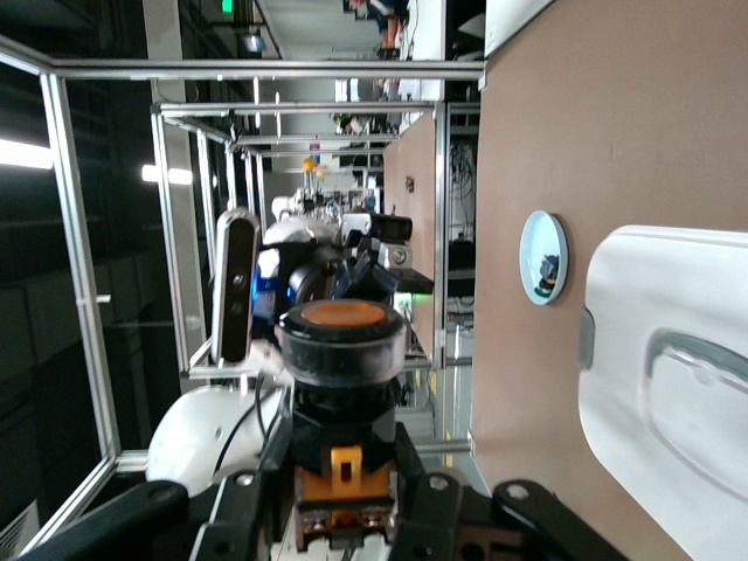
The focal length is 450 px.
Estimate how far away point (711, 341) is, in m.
0.304
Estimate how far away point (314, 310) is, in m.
0.140
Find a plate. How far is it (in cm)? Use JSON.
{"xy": [544, 248], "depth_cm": 86.3}
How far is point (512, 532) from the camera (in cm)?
9.9
